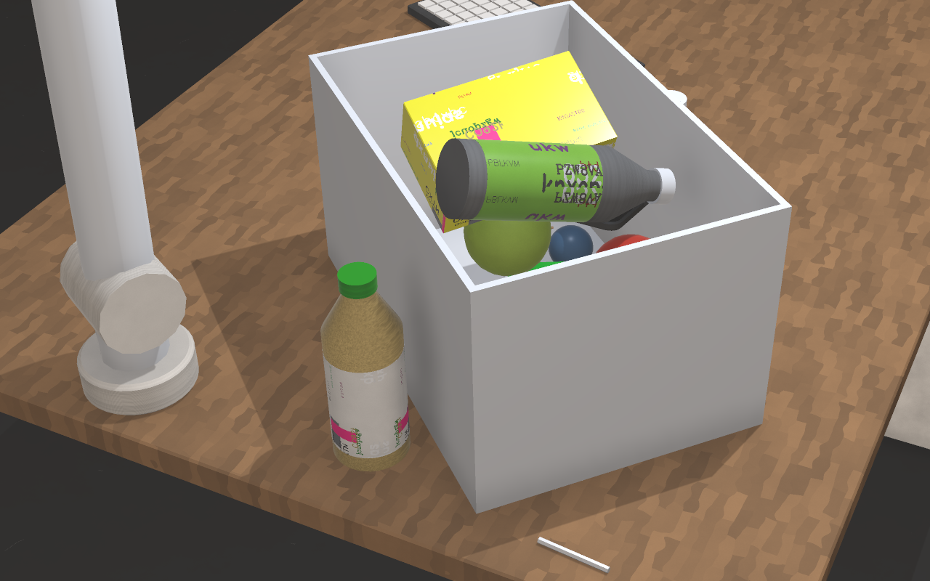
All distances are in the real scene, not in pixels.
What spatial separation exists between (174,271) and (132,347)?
8.51 inches

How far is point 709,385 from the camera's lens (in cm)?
115.8

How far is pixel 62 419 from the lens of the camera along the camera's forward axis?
1.248 meters

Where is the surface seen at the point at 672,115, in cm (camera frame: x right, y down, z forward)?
(17.4, -14.7, 121.2)

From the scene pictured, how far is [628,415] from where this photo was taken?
44.89 inches

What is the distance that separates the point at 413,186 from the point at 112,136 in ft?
1.227

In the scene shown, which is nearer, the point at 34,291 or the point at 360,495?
the point at 360,495

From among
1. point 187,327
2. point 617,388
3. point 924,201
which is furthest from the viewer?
point 924,201

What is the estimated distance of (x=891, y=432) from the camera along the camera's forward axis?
2478 mm

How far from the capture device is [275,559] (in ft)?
7.535

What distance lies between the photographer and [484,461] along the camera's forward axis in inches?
43.58

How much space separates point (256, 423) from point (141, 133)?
0.515 metres

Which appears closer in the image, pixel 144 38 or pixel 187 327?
pixel 187 327

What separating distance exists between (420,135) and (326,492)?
0.300 m

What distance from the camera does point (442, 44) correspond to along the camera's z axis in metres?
1.326

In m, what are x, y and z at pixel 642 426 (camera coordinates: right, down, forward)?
(0.142, 0.109, 1.155)

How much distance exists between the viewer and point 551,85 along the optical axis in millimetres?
1221

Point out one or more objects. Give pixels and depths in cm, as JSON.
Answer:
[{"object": "ball", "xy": [569, 243], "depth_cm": 135.7}, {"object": "bottle", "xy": [365, 374], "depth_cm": 111.5}]
